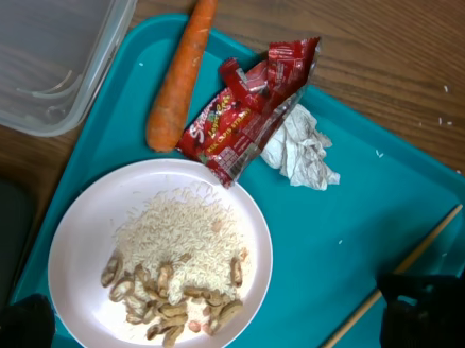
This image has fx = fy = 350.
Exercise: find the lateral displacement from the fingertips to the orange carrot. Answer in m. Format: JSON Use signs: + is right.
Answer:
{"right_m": -0.029}
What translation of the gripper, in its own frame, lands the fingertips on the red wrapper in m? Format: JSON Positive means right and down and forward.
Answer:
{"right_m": 0.021, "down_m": -0.015, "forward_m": 0.213}
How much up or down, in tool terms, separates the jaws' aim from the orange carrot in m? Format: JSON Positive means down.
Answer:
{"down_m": -0.035}
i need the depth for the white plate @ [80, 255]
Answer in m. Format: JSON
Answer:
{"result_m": 0.280}
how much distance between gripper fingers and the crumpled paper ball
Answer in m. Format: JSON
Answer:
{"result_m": 0.211}
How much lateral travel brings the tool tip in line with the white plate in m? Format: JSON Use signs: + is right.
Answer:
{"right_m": -0.112}
